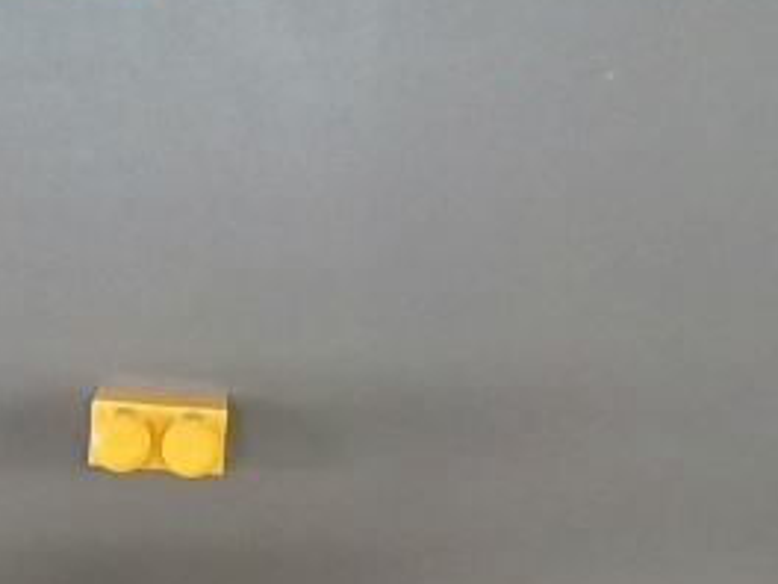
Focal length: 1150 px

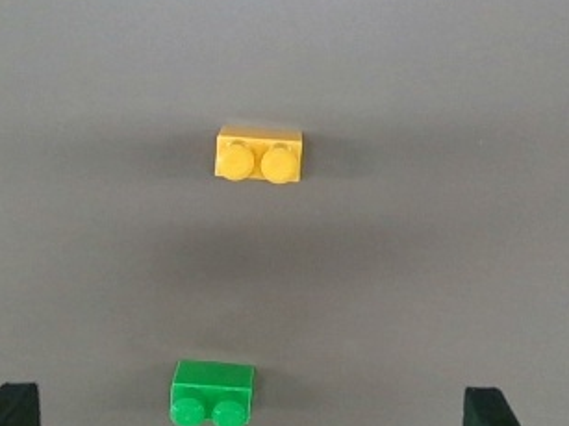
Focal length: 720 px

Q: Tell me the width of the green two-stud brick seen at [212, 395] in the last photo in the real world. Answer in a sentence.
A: I'd say 0.066 m.
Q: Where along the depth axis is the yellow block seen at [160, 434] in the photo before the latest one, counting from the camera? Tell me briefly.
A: 0.523 m.
